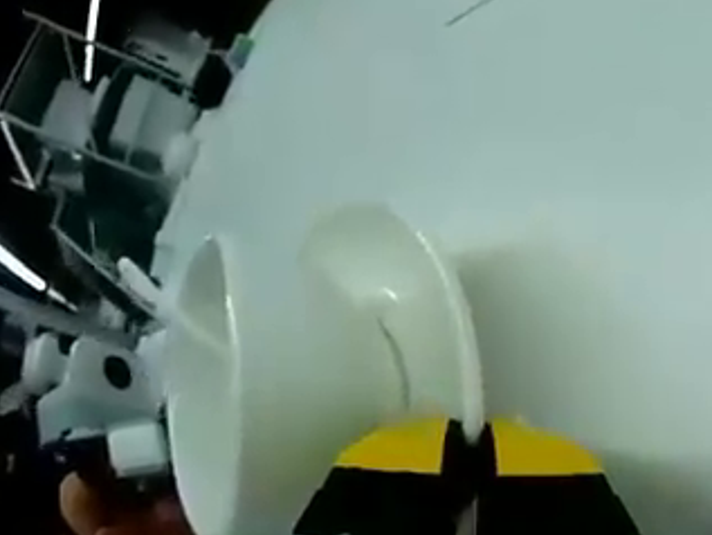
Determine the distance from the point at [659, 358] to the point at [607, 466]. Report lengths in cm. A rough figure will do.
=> ~3 centimeters
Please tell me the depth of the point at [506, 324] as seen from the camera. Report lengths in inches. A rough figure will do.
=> ~6 inches
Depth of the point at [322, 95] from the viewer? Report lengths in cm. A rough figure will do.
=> ~41 centimeters
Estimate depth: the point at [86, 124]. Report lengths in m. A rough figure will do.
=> ~2.32 meters
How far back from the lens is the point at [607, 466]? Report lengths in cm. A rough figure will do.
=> ~11 centimeters
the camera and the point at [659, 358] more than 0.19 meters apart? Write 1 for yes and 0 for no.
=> 0
